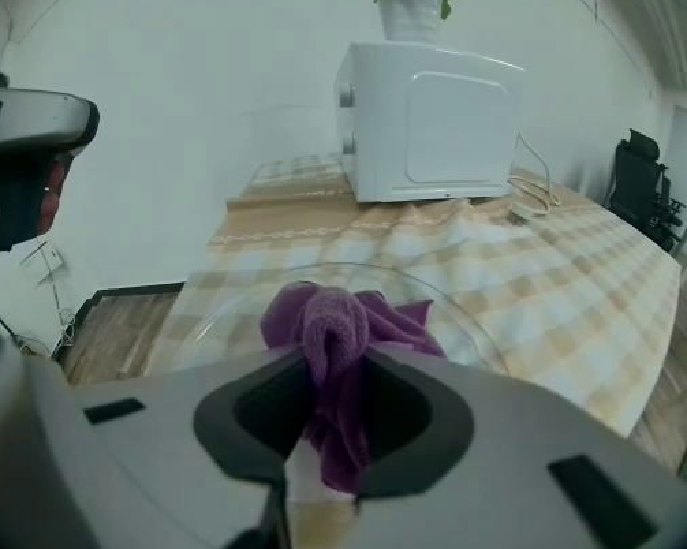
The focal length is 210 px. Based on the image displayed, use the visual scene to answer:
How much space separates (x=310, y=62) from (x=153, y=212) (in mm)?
1173

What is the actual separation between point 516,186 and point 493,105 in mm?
306

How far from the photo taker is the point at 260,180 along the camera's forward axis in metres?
0.534

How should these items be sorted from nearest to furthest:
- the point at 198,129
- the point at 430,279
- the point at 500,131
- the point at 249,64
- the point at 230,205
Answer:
the point at 430,279 → the point at 500,131 → the point at 230,205 → the point at 249,64 → the point at 198,129

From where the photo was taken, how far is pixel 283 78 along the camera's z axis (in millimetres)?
624

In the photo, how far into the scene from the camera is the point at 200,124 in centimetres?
67.7

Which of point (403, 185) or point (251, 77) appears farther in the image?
point (251, 77)

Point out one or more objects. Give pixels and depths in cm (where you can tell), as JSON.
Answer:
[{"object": "cloth", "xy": [335, 327], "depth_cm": 9.1}, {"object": "clear glass turntable plate", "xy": [463, 318]}]

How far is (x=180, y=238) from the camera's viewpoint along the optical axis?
104.8 centimetres

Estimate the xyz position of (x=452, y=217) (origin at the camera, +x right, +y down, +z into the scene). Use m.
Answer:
(0.163, -0.080, 0.278)

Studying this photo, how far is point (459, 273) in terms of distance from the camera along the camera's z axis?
21.2 centimetres

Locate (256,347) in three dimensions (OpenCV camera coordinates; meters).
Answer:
(-0.072, 0.063, 0.164)

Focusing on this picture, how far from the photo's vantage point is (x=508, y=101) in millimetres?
211

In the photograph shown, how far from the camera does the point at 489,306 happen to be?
7.08 inches

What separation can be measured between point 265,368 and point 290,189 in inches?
17.33

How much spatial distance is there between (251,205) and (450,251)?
352 mm

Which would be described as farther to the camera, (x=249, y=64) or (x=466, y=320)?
(x=249, y=64)

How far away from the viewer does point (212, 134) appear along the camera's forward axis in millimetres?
721
